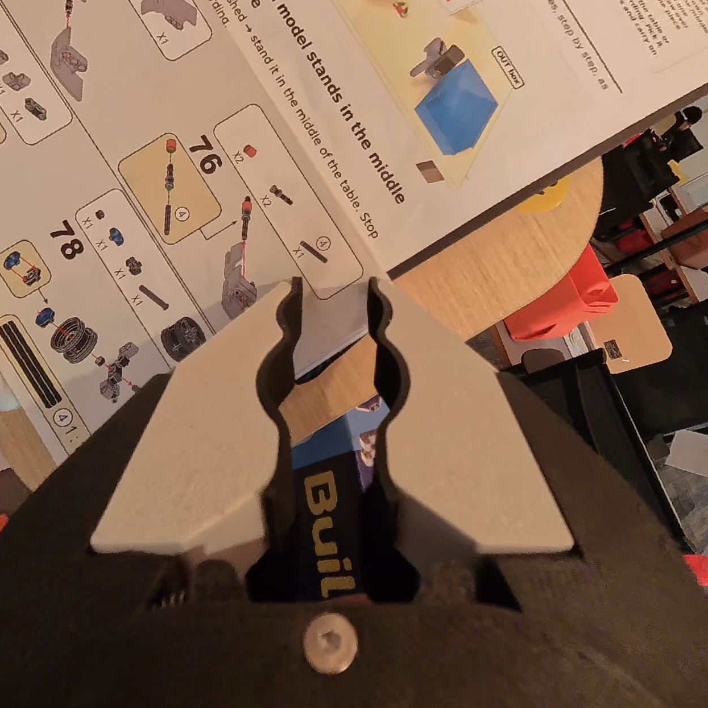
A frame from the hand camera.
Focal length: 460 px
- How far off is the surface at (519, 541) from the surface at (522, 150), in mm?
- about 133 millimetres
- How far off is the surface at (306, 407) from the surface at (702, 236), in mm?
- about 4006 millimetres
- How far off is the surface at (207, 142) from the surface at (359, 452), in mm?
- about 120 millimetres
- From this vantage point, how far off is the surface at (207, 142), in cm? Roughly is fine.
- about 15 centimetres
